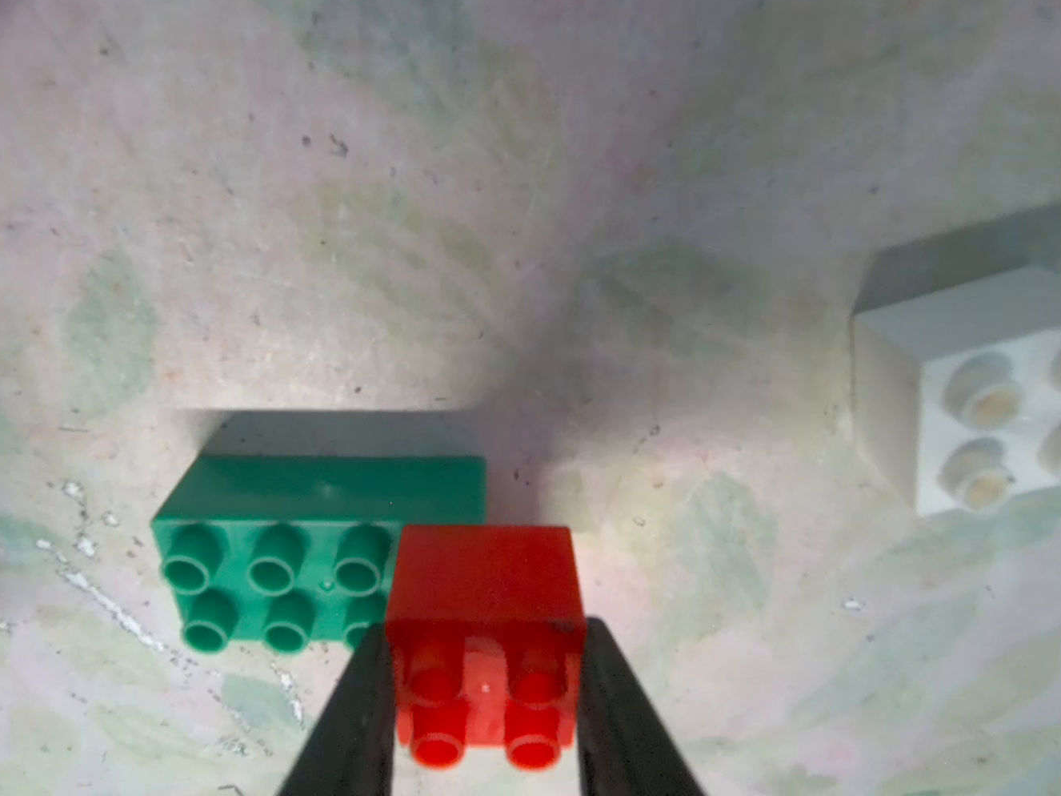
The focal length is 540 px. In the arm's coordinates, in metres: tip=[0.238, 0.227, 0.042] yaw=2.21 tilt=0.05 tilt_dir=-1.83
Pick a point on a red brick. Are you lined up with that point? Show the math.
Red brick: at (486, 574)
Spot straight below the gripper: (475, 638)
Gap right in the picture ≈ 0.002 m
Gap up in the picture ≈ 0.016 m
Picture right, in the arm's axes = (cos(yaw), sin(yaw)) = (cos(2.21), sin(2.21)) = (-0.597, 0.803)
Picture up, in the arm's axes = (-sin(yaw), cos(yaw)) = (-0.803, -0.597)
Move = gap right × picture right + gap up × picture up = 0.002 × (-0.597, 0.803) + 0.016 × (-0.803, -0.597) = (-0.014, -0.008) m
Goal = tip + move = (0.238, 0.227) + (-0.014, -0.008) = (0.224, 0.219) m
Distance to move = √((-0.014)² + (-0.008)²) = 0.016 m
Lined up (within 0.02 m)? 0.016 < 0.02, so yes
